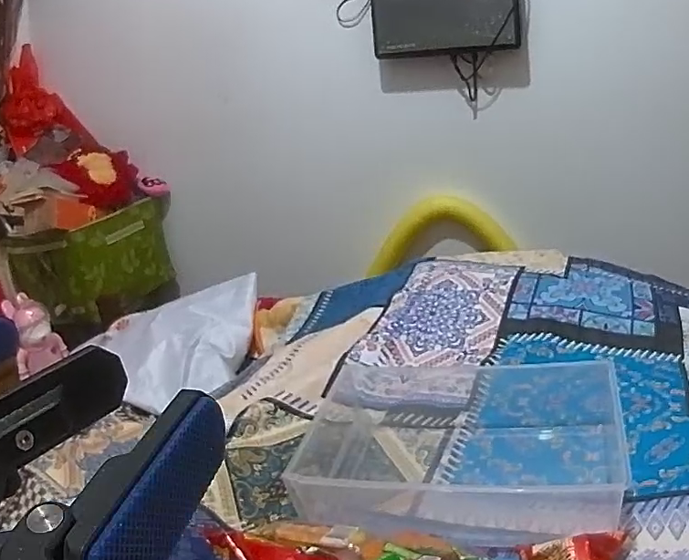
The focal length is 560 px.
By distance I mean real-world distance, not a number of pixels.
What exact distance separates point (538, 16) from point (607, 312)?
3.191ft

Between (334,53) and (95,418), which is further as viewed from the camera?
(334,53)

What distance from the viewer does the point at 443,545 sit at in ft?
1.134

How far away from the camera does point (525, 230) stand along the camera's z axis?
1513 millimetres

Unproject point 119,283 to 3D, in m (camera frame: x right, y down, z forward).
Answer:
(-0.720, 0.019, 1.695)

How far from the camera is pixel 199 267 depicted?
1966mm

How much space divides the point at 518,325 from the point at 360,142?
104.1cm

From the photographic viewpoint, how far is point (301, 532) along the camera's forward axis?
407 mm

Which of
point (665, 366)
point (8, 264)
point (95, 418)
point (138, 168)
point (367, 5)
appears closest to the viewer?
point (95, 418)

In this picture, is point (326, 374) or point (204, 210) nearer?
point (326, 374)

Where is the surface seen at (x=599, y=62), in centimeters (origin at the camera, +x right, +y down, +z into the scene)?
(64.0, -56.3, 127.0)

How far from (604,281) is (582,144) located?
77.2 centimetres

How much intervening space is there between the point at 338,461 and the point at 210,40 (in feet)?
5.019

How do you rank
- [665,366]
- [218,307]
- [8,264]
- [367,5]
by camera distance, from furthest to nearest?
1. [8,264]
2. [367,5]
3. [218,307]
4. [665,366]

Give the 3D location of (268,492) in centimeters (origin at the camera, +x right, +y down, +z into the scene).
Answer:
(-8.0, 20.4, 52.0)

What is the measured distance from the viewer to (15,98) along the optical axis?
1.857 meters

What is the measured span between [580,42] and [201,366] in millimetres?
1185

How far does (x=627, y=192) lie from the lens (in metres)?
1.367

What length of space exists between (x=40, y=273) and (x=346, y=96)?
43.41 inches

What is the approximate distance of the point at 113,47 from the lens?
1787mm

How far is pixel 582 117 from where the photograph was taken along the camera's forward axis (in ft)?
4.398

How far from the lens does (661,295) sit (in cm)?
70.8

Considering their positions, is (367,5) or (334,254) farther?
(334,254)
